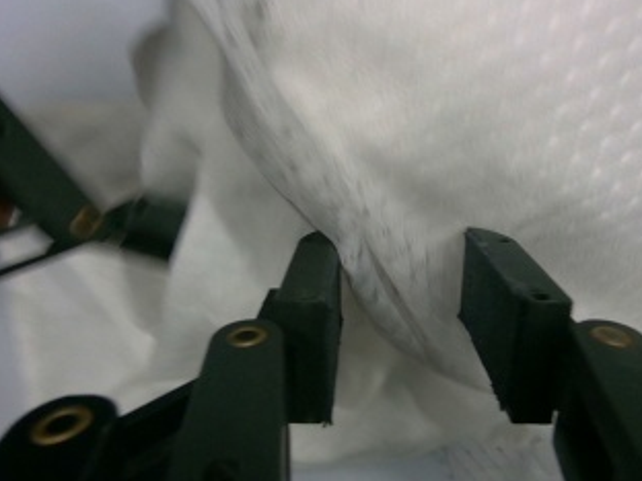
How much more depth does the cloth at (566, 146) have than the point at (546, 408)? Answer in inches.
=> It's 1.5 in farther away.
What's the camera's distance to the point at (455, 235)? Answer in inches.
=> I'd say 4.1 in.
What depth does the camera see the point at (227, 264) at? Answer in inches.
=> Looks like 5.3 in.
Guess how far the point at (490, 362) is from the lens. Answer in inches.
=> 3.2 in, roughly.
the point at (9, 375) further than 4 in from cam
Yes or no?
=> Yes.
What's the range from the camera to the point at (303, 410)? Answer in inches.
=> The depth is 3.1 in.
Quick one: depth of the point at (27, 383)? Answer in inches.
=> Looks like 7.3 in.
